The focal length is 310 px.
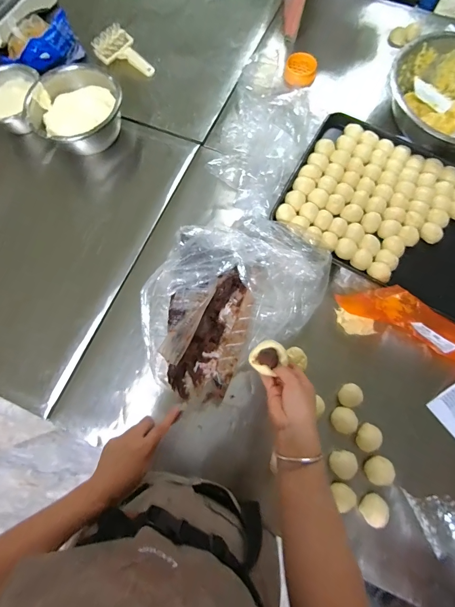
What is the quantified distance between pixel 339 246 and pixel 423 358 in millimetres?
324

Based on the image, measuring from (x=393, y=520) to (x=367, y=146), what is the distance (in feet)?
2.881

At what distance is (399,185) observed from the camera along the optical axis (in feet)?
2.530

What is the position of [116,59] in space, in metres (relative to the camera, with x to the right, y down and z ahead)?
(-0.355, -0.784, 0.982)

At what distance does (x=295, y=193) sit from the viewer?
75.5cm

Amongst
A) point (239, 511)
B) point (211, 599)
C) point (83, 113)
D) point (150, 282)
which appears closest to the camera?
point (211, 599)

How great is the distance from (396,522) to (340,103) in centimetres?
136.3

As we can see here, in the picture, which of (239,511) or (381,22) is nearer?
(239,511)

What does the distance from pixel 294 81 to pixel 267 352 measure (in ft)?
2.848

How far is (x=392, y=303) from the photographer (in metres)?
0.637

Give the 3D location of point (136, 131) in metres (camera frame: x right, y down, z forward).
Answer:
(-0.280, -0.531, 0.944)

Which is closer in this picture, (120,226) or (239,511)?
(239,511)

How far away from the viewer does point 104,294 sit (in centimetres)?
76.6

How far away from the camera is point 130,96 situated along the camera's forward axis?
91.7cm

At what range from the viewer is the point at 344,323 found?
2.324ft

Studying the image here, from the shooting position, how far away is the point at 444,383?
694 millimetres

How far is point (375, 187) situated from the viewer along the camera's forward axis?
2.519 feet

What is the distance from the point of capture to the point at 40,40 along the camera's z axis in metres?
0.910

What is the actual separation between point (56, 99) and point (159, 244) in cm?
52.7

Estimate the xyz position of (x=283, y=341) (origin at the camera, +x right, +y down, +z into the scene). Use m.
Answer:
(0.128, 0.087, 0.707)

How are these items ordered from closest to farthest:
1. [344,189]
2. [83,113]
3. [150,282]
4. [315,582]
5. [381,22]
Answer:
1. [315,582]
2. [150,282]
3. [344,189]
4. [83,113]
5. [381,22]

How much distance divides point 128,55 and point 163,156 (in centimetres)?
41.1

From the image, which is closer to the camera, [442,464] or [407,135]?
[442,464]
